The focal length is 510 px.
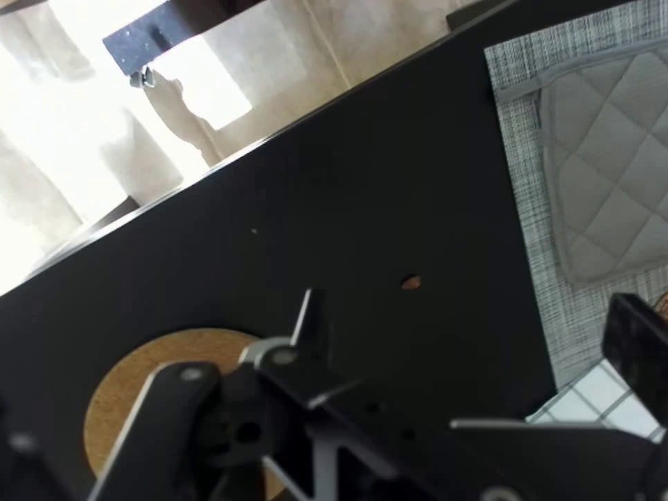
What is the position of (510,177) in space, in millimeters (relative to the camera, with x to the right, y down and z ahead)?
(151, -62, 429)

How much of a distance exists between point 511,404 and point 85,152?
0.96 meters

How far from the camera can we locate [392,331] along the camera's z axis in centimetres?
45.0

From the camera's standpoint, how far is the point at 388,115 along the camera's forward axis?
1.309 ft

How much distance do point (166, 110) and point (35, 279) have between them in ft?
2.51

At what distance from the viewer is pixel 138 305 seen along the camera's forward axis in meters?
0.41

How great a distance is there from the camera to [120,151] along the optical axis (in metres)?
1.09

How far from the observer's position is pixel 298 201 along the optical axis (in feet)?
1.33

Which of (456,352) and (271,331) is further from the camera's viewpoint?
(456,352)

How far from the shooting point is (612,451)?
0.09 m

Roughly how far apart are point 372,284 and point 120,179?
2.753 feet

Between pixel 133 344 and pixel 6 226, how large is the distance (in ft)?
2.81

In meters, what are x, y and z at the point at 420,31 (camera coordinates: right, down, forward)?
(0.193, -0.485, 1.122)

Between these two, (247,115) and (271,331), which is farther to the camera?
(247,115)

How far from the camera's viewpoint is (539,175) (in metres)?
0.43

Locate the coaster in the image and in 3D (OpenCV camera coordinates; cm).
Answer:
[119,400], at (-16.7, 11.8, 41.3)

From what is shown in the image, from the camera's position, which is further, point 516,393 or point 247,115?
point 247,115

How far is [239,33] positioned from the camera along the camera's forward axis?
1059mm
